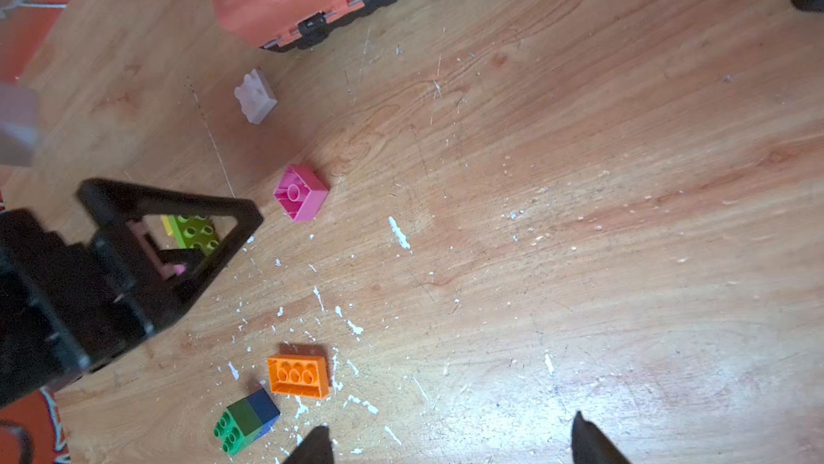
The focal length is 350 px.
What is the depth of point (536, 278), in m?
0.23
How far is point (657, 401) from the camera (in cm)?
21.0
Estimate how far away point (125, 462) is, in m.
0.50
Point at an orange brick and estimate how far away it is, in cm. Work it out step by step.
Location: (298, 373)
Endpoints: (298, 355), (298, 396)
Size in pixels = 396 - 355 = 41 px
Actual size ≈ 3.7 cm
Depth = focal length · actual size / size in pixels = 350 · 3.7 / 41 = 31.6 cm
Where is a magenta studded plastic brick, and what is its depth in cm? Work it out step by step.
Location: (302, 193)
Endpoints: (288, 214), (312, 172)
Size in pixels = √((312 - 288)² + (214 - 172)²) = 48 px
Actual size ≈ 3.9 cm
Depth = focal length · actual size / size in pixels = 350 · 3.9 / 48 = 28.4 cm
